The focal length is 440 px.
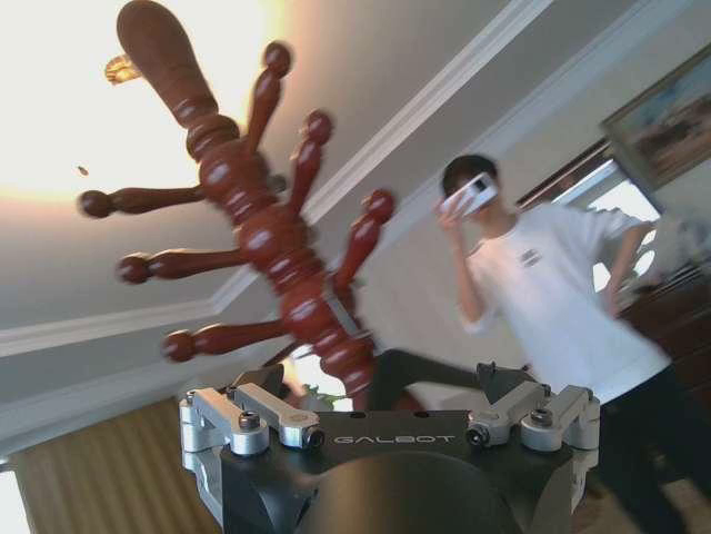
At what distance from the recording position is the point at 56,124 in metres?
1.554

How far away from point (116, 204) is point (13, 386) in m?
3.342

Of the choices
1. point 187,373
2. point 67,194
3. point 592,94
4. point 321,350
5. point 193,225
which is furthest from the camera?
point 187,373

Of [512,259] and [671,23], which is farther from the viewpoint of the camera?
[671,23]

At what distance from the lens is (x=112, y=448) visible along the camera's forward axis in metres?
4.095

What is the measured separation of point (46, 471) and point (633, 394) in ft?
14.126

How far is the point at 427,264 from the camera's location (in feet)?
12.658

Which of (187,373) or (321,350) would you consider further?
(187,373)

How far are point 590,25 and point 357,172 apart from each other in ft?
5.862

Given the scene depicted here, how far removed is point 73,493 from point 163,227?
273.7 centimetres

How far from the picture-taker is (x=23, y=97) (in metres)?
1.416

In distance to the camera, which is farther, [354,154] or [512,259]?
[354,154]

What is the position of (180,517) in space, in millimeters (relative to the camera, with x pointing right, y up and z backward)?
(-1723, -2383, -4230)

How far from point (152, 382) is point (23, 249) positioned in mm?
2283

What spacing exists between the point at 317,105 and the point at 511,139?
1.844 metres

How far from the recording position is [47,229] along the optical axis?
2.022m

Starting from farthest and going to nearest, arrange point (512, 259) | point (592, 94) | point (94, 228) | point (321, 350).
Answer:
1. point (592, 94)
2. point (94, 228)
3. point (512, 259)
4. point (321, 350)

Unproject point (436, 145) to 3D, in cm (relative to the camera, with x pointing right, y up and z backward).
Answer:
(57.1, 92.8, -317.4)

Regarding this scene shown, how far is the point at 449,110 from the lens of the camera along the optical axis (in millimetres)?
2803

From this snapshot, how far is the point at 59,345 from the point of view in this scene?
2.764 m

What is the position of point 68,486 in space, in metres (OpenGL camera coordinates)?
(-2.440, -1.801, -3.663)

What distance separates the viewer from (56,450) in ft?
12.231

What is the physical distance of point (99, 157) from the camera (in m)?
1.795
